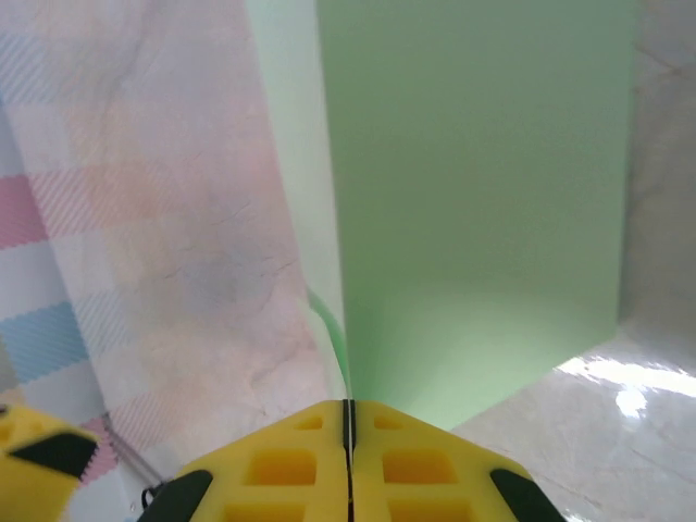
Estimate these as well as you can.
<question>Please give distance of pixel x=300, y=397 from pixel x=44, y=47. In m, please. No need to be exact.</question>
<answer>0.34 m.</answer>
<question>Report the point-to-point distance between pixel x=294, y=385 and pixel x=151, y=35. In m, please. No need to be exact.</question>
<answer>0.19 m.</answer>
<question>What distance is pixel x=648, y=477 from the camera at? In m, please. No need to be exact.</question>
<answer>0.10 m.</answer>
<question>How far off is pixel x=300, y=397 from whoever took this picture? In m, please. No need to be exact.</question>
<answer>0.21 m.</answer>
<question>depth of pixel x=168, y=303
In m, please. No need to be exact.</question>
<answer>0.30 m.</answer>
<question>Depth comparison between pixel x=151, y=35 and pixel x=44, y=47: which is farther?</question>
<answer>Pixel x=44, y=47.</answer>
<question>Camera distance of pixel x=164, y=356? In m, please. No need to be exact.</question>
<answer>0.34 m.</answer>
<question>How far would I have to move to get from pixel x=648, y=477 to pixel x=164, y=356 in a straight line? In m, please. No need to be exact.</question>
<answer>0.32 m.</answer>
